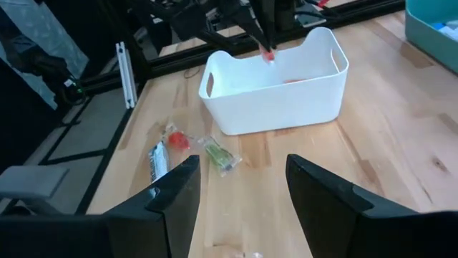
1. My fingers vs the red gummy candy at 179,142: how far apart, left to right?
9.0cm left
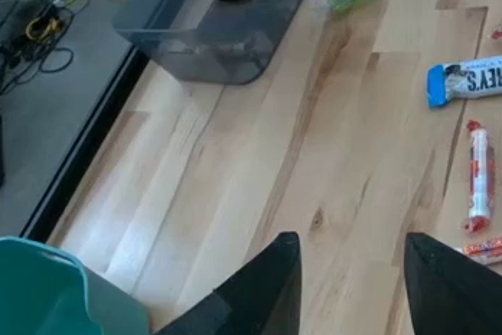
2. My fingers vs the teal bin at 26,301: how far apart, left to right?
24.0cm left
